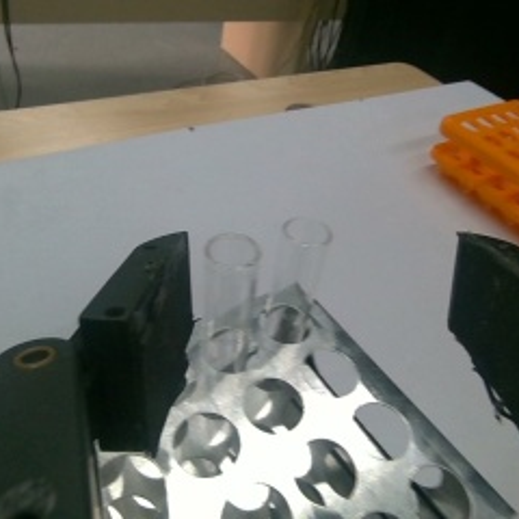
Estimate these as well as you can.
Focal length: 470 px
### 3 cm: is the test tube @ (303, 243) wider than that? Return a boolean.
False

